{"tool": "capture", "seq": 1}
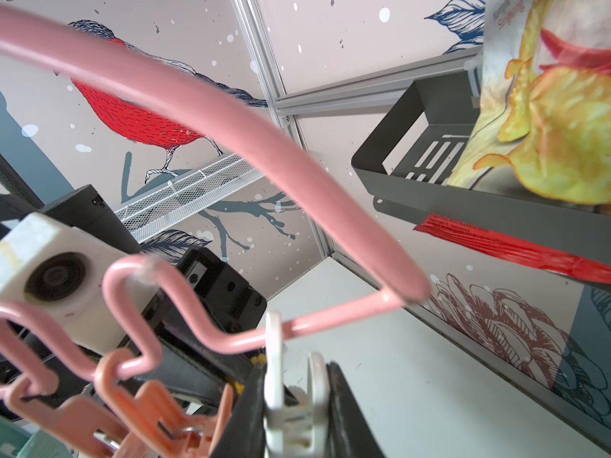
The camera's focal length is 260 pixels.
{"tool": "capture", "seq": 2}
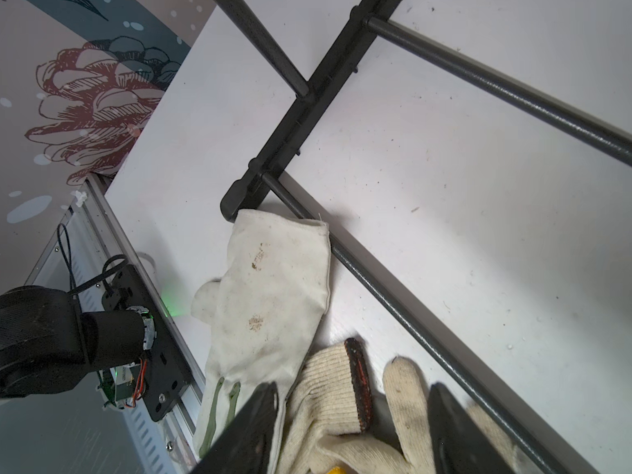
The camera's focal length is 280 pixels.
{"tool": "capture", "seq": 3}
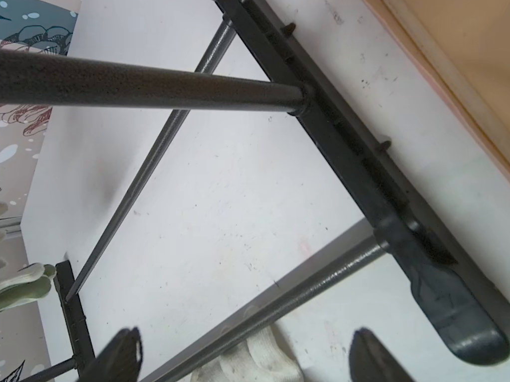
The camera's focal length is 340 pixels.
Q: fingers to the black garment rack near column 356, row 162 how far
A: 123 mm
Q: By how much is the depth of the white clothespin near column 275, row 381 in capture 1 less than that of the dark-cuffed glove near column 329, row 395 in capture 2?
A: 173 mm
